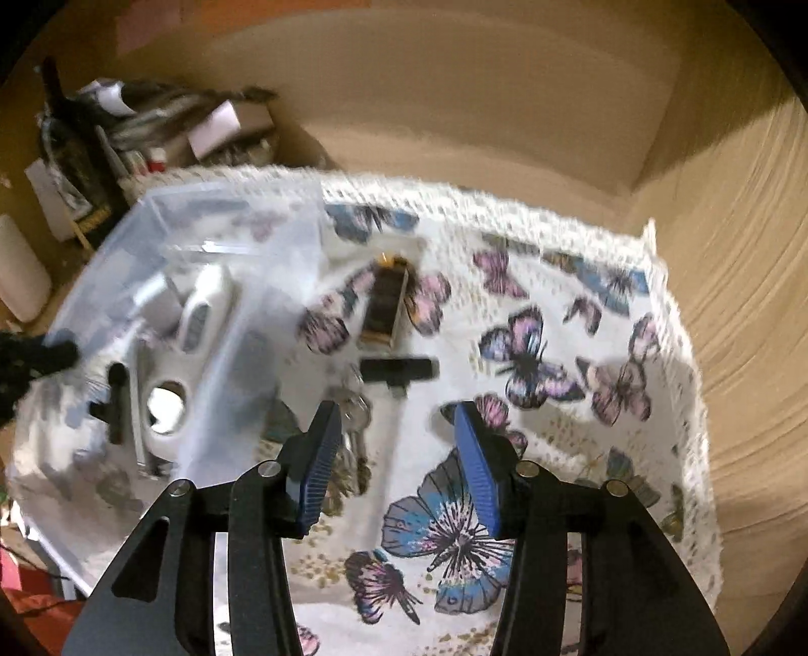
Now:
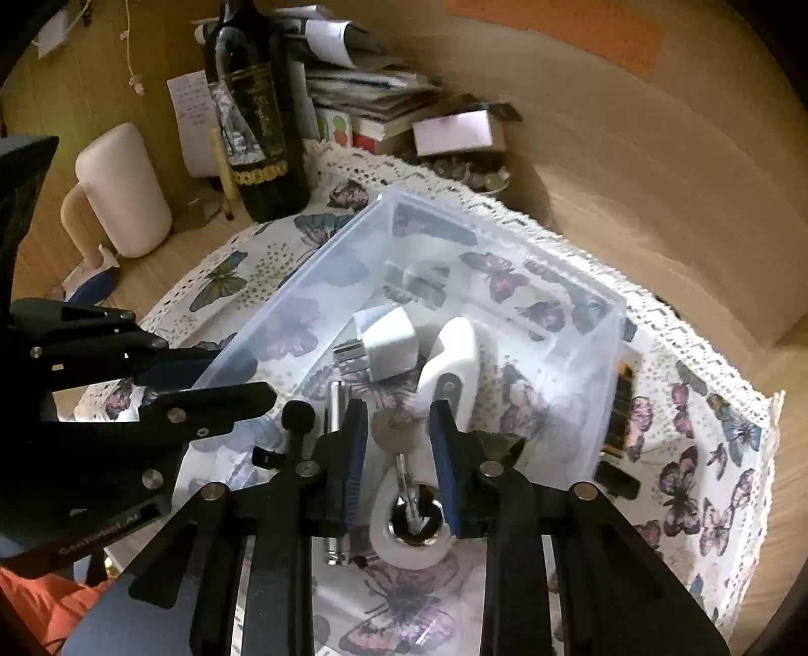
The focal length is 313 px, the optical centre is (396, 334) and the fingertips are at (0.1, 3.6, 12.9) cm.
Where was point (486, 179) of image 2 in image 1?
[248, 153]
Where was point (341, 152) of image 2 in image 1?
[143, 180]
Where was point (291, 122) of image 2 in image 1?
[108, 172]
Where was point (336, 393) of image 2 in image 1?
[134, 351]
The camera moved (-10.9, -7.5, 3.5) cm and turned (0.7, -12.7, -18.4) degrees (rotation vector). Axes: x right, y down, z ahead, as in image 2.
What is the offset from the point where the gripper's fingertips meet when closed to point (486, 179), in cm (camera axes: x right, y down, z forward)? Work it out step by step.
Match in image 1: (248, 153)
Lens distortion: too large to triangulate
Depth ~ 24.9 cm
Right of the camera ~ 8.2 cm
Down from the camera ~ -14.0 cm
Offset = (right, down, depth) - fingertips = (8.2, -14.0, 24.9) - (0.1, 3.6, 12.9) = (8.1, -17.6, 12.0) cm
Between the fingers? no
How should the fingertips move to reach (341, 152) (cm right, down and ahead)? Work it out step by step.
Match in image 1: (143, 180)
Lens distortion: too large to triangulate
Depth ~ 25.6 cm
Right of the camera ~ -5.1 cm
Down from the camera ~ -17.3 cm
Offset = (right, down, depth) - fingertips = (-5.1, -17.3, 25.6) - (0.1, 3.6, 12.9) = (-5.2, -20.9, 12.7) cm
Between the fingers? no
